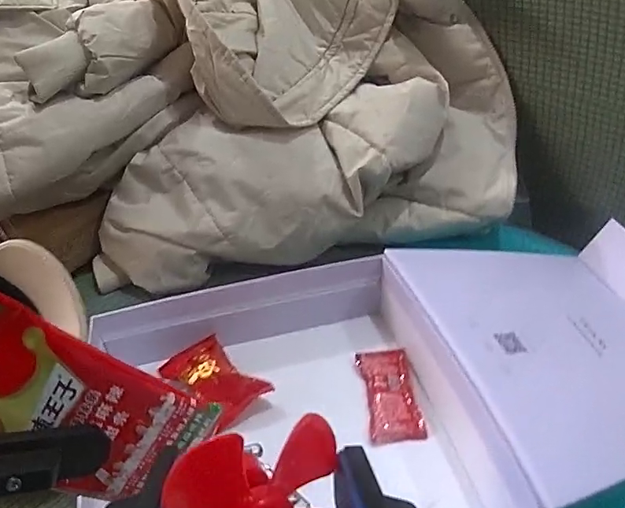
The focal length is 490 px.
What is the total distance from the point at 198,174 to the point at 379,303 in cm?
19.3

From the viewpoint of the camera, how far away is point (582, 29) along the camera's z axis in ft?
1.220

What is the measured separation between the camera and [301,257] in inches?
17.40

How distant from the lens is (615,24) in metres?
0.345

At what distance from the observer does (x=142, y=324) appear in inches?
12.90

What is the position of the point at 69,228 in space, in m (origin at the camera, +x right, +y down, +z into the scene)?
(-0.251, -0.033, 0.461)

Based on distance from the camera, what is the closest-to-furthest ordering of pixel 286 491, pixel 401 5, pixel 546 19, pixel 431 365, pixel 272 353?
pixel 286 491 < pixel 431 365 < pixel 272 353 < pixel 546 19 < pixel 401 5

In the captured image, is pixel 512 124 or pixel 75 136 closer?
pixel 75 136

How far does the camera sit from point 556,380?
0.262 meters

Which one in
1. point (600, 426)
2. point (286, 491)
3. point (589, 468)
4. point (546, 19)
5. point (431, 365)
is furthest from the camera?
point (546, 19)

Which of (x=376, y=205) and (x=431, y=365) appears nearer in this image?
(x=431, y=365)

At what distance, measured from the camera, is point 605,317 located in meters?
0.341

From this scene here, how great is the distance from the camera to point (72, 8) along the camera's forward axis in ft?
1.486

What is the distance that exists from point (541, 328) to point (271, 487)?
0.879 ft

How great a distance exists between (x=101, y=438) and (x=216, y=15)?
398 mm

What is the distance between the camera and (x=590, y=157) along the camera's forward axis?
0.429 meters

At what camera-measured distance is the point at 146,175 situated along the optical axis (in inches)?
17.04

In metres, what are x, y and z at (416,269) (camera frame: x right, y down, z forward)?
(0.075, 0.010, 0.343)

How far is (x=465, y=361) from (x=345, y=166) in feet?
0.689

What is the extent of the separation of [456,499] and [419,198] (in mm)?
282

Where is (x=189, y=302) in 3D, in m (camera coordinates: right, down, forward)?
(-0.087, 0.033, 0.333)

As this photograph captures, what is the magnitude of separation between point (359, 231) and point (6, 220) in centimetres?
35.9

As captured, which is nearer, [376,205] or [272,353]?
[272,353]
